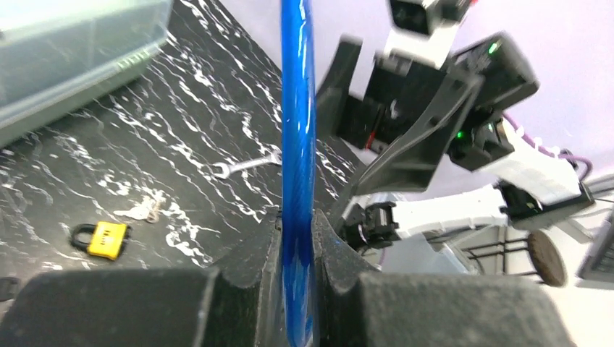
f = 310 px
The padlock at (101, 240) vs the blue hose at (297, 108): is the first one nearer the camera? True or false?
False
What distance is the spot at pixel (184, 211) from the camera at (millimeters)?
Looks like 536 millimeters.
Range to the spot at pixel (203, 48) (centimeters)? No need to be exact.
Approximately 71 centimeters.
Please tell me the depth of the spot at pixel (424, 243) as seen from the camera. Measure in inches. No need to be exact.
The depth is 36 inches.
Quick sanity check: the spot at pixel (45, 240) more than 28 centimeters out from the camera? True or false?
True
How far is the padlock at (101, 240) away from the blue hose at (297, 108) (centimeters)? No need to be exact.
It's about 43 centimeters.
